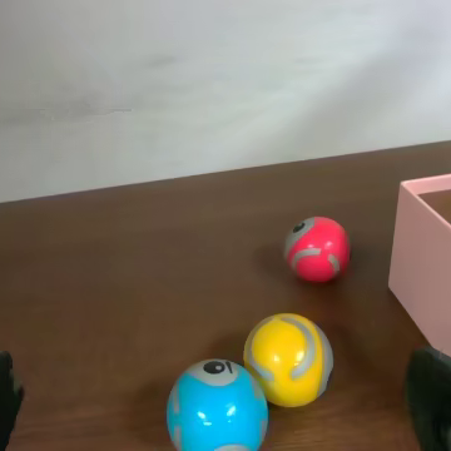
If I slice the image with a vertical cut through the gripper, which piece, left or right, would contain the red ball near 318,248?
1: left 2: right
2
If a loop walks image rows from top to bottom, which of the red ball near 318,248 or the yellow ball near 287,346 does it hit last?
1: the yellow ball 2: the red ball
1
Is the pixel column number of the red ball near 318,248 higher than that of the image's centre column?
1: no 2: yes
2
